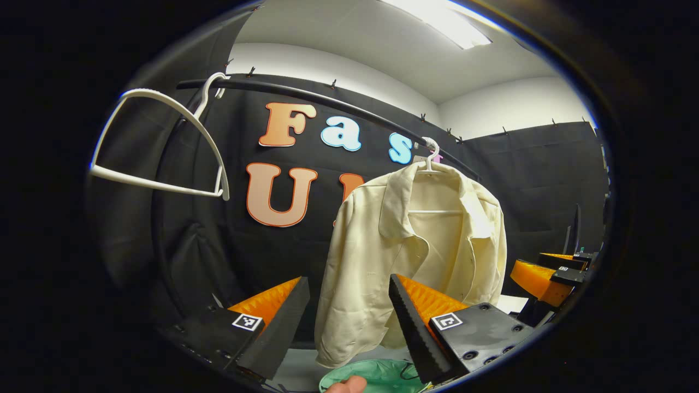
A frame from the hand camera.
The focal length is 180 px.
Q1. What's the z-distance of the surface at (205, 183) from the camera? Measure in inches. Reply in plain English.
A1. The surface at (205, 183) sits 24.4 inches from the camera.

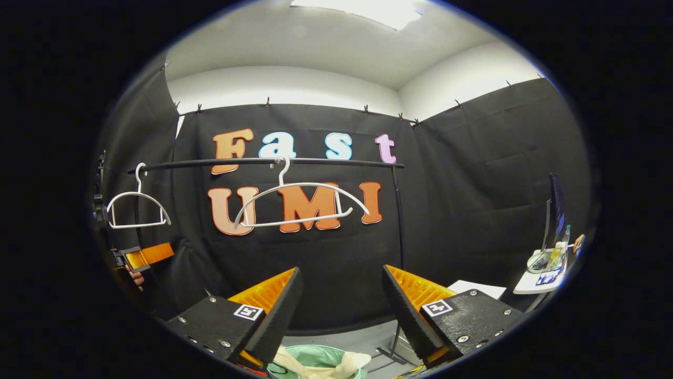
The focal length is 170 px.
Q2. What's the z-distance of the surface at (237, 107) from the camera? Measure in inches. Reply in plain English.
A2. The surface at (237, 107) sits 38.0 inches from the camera.

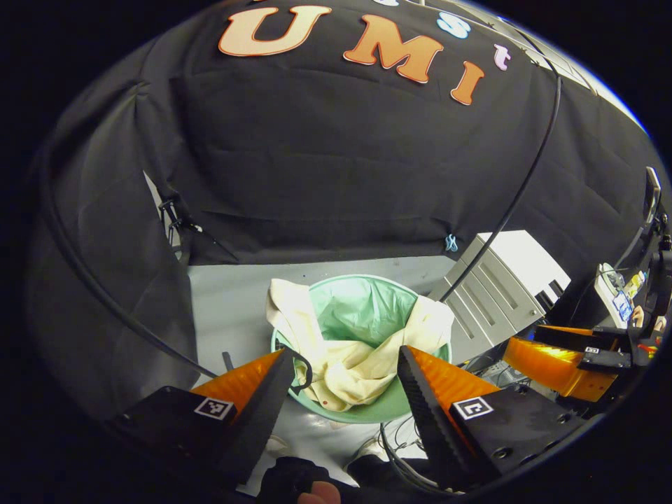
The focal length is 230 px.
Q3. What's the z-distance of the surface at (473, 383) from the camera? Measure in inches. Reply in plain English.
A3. The surface at (473, 383) sits 3.3 inches from the camera.

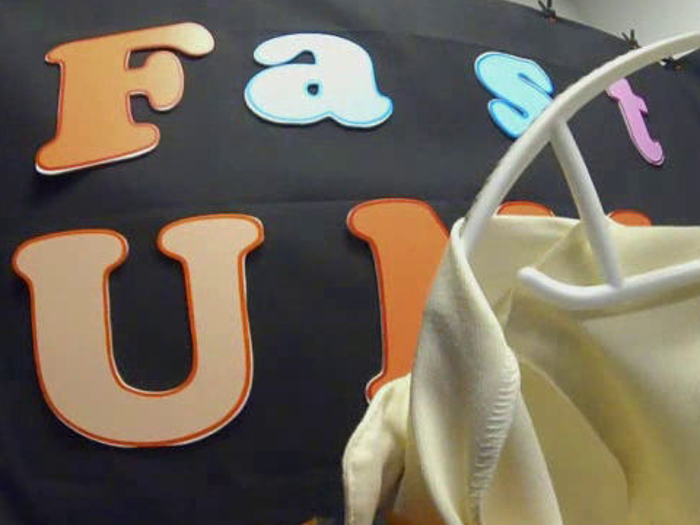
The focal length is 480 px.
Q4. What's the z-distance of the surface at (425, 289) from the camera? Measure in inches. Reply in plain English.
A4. The surface at (425, 289) sits 24.8 inches from the camera.

